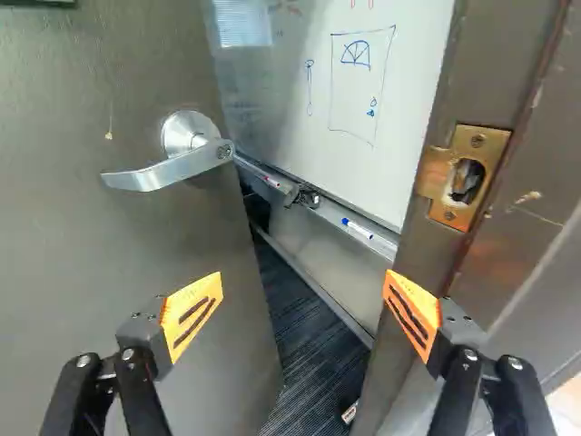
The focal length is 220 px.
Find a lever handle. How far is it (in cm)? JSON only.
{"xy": [150, 177], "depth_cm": 23.3}
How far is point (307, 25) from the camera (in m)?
0.585
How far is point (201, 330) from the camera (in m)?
0.447
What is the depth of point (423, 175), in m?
0.183
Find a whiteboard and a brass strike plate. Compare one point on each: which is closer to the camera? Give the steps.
Whiteboard: pixel (354, 109), depth ≈ 56.4 cm
Brass strike plate: pixel (481, 146), depth ≈ 14.3 cm
Compare the depths: 14.3 < 56.4
Answer: brass strike plate
